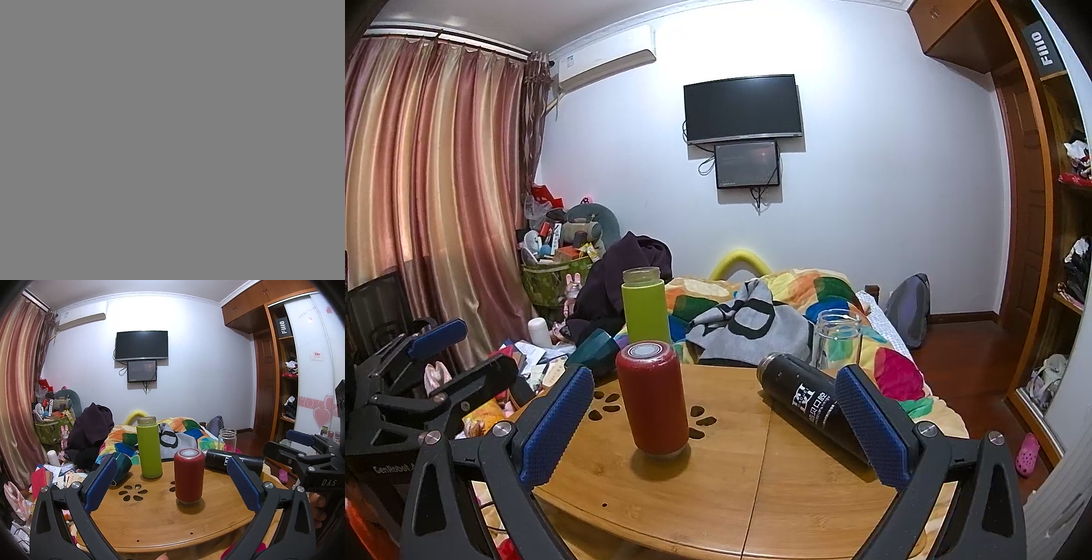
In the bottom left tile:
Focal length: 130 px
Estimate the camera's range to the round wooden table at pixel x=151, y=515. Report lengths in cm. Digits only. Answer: 22.6
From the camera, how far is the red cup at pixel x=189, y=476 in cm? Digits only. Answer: 23.1
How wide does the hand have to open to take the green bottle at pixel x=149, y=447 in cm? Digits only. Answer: 6.0
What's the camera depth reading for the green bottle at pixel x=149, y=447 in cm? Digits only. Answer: 35.3
